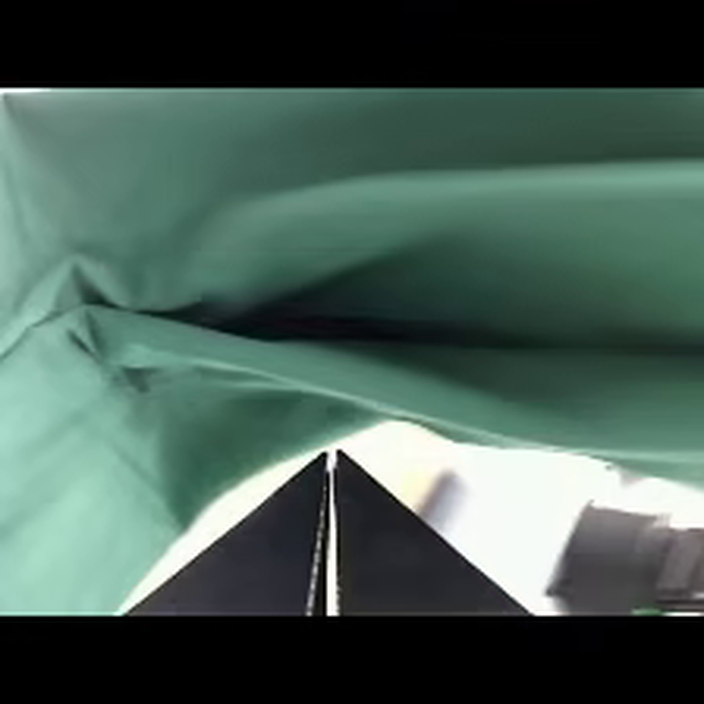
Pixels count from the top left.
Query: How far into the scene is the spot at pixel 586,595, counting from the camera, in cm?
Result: 61.7 centimeters
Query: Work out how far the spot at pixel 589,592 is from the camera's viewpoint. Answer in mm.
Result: 617 millimeters
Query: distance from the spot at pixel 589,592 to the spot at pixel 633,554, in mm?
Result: 47 millimeters
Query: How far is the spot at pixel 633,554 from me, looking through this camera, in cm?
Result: 60.8 centimeters
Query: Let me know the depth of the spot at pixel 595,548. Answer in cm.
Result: 62.5 centimeters
